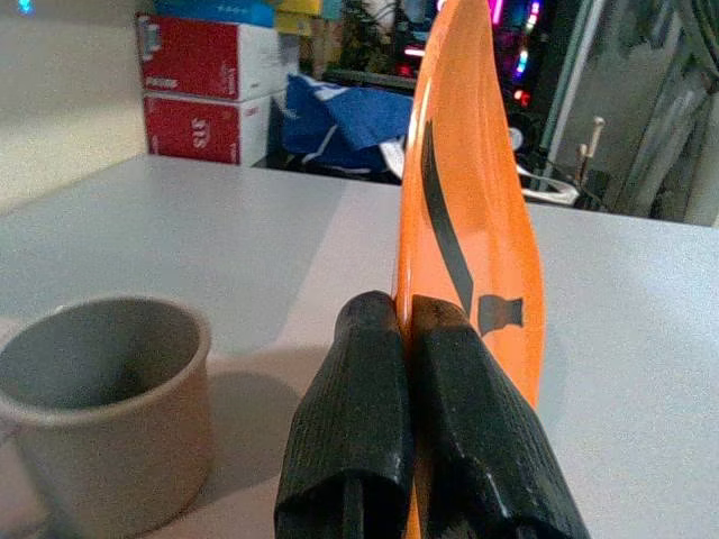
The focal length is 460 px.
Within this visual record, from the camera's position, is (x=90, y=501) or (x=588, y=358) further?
(x=588, y=358)

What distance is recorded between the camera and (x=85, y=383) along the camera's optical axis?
0.219 m

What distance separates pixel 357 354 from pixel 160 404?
0.136m

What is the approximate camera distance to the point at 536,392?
26.5 centimetres

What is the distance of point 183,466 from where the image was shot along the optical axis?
0.666 feet

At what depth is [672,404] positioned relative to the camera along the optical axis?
31.5 centimetres

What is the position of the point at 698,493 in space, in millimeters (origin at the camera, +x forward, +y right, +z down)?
(251, 184, 123)

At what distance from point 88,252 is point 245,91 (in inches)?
15.16

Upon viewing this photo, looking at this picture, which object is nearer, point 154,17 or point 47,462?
point 47,462

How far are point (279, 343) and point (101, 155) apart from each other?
1.544 ft

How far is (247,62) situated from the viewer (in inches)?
27.42

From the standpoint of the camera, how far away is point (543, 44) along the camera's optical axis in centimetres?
107.8

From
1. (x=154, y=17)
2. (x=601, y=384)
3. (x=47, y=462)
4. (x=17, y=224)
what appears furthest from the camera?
(x=154, y=17)

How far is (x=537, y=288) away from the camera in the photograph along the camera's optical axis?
0.264 meters

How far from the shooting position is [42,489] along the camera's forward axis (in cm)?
17.6

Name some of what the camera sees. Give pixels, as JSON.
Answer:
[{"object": "grey cup", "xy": [101, 404]}]

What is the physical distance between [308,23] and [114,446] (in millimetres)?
828

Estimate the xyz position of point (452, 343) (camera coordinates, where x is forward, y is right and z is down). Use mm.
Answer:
(73, 14, 12)
